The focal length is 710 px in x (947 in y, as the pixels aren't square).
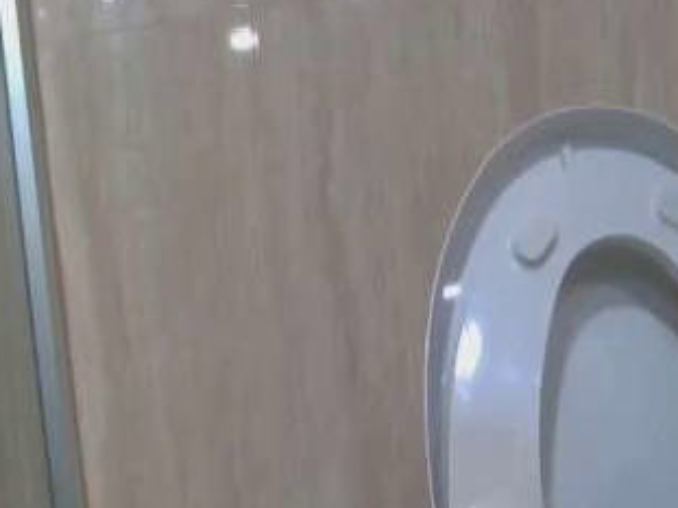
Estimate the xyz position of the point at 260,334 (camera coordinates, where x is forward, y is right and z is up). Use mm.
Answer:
(905, -104, -79)

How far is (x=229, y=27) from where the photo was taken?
94.9cm

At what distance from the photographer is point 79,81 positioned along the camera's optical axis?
3.078 feet

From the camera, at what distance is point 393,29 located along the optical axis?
957 mm

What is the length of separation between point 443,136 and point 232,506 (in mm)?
454

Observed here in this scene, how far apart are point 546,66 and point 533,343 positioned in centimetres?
42.9

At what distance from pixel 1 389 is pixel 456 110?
61.5 cm

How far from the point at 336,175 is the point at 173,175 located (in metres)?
0.21

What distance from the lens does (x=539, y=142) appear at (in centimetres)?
71.1

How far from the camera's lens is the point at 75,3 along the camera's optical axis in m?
0.95

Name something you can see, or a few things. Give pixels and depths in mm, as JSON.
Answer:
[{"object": "raised lid", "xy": [646, 419], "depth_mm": 649}]

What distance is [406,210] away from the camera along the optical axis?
933 mm

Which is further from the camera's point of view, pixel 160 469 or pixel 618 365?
pixel 160 469

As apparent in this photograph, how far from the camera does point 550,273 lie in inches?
25.45

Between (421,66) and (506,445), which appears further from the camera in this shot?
(421,66)

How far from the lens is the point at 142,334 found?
0.90m

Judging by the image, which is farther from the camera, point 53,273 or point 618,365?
point 53,273

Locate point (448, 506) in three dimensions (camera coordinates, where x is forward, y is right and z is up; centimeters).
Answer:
(58.1, 9.0, -15.9)
